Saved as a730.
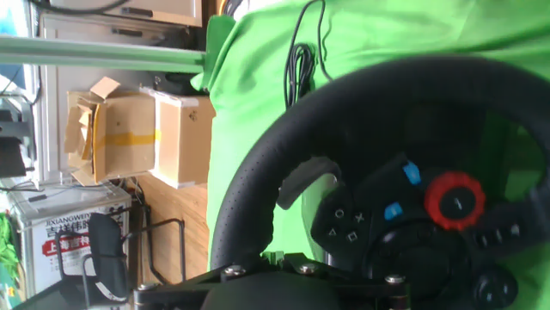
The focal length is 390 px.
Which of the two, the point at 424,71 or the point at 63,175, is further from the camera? The more distant is the point at 63,175.
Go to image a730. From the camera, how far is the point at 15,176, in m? Maybe 1.72 m.
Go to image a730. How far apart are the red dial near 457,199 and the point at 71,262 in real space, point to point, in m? Close to 3.28 m.
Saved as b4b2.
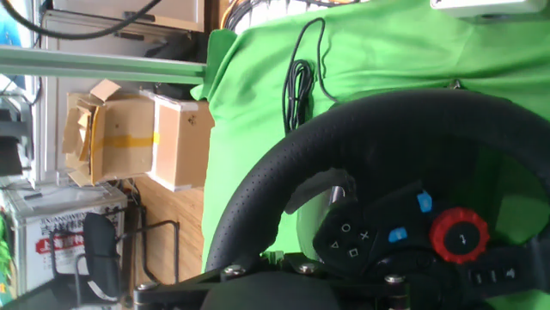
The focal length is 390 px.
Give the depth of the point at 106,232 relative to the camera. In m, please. It's roughly 2.46 m from the lens.
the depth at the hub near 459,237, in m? It's about 0.24 m away.
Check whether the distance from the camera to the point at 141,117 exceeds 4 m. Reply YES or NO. NO
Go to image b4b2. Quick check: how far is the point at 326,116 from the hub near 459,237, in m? Close to 0.11 m.
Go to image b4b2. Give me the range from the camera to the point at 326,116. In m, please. I'd say 0.22 m.
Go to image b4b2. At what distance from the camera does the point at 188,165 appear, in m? Roughly 1.82 m from the viewpoint.
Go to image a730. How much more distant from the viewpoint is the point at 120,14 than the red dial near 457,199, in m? About 1.49 m.
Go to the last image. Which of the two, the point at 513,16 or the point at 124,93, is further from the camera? The point at 124,93 is further away.
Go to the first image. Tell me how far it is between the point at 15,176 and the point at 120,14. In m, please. Looks like 0.85 m.
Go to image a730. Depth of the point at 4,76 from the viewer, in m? I'd estimate 1.72 m.
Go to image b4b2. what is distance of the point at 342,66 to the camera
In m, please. It's roughly 0.48 m from the lens.
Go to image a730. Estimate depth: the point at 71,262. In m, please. 2.95 m, roughly.
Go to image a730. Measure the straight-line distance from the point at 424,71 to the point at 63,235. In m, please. approx 3.17 m
